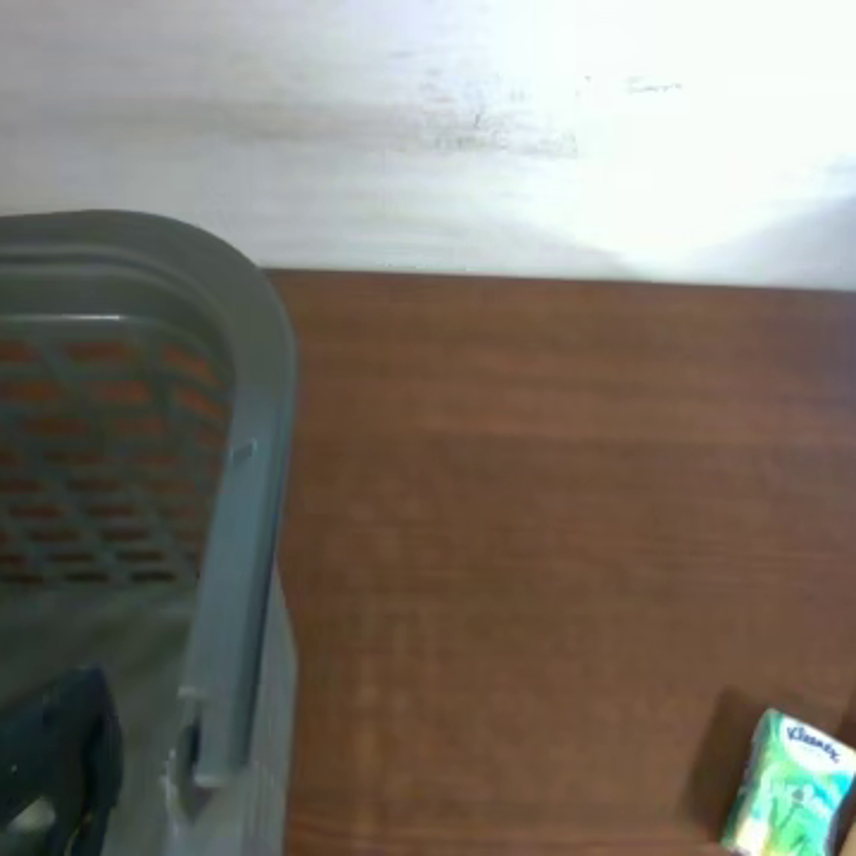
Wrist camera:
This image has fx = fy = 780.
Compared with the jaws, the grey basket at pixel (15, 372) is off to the left.
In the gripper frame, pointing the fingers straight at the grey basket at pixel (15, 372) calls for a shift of 7.0 in to the left and 1.2 in down.
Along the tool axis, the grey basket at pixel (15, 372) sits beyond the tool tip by 7.5 in.
